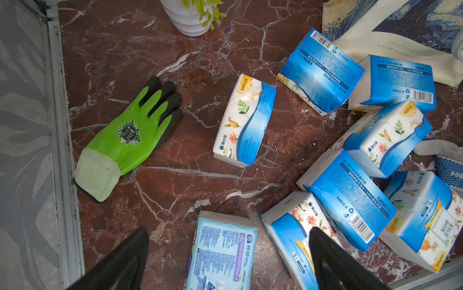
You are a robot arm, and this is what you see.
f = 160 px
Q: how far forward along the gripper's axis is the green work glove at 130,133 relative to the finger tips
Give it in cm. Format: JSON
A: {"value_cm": 22.1}
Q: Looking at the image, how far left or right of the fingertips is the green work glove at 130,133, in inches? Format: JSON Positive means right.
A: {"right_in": -7.4}
